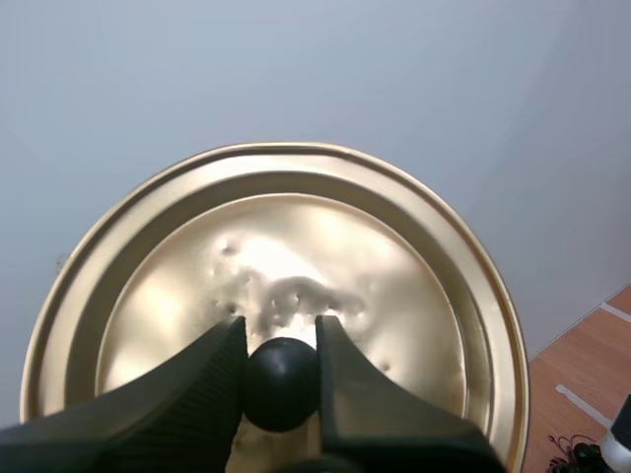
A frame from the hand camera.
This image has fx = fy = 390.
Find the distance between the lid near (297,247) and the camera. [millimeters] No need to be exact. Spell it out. One hundred fifty-three millimetres.
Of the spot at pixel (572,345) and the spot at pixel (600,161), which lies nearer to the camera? The spot at pixel (600,161).
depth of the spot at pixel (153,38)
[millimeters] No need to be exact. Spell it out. Two hundred ninety-one millimetres.
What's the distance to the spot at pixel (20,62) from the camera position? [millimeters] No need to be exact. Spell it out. Two hundred sixty-nine millimetres.
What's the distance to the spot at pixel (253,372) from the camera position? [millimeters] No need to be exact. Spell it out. One hundred sixteen millimetres.
